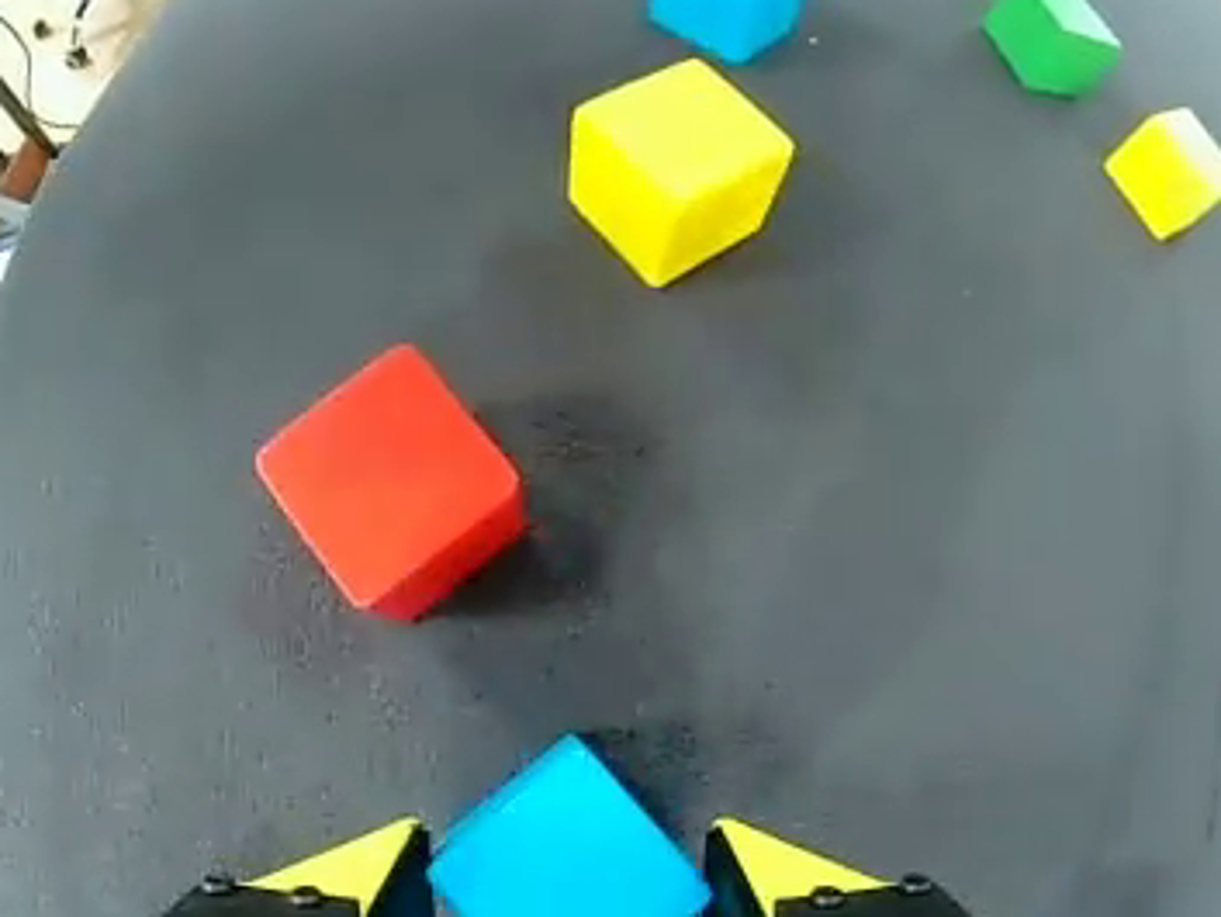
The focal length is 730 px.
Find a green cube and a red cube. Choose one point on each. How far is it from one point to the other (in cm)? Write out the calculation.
Green cube: pixel (1060, 46), depth ≈ 14.3 cm
Red cube: pixel (389, 479), depth ≈ 10.0 cm
Offset in the image plane ≈ 22.2 cm
Depth offset = 14.3 - 10.0 = 4.3 cm
Straight-line distance = √(offset in the image plane² + depth offset²) = √(22.2² + 4.3²) = 22.6 cm
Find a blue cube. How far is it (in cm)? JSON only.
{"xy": [558, 870], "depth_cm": 9.4}
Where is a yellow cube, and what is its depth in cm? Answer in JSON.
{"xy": [683, 160], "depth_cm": 11.3}
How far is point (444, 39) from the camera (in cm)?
14.9
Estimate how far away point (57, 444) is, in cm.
12.7
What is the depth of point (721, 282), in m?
0.141
